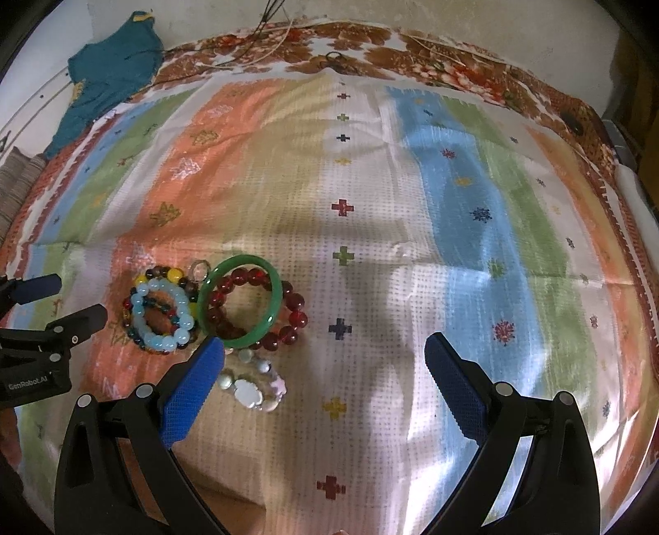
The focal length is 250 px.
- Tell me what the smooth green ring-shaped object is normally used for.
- It is normally worn around the wrist as jewellery.
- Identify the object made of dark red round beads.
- It is a beaded bracelet.
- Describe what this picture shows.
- Black gripper jaws with blue pads reach over a colourful striped cloth on which a small group of bracelets is lying.
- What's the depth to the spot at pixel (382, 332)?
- 17.2cm.
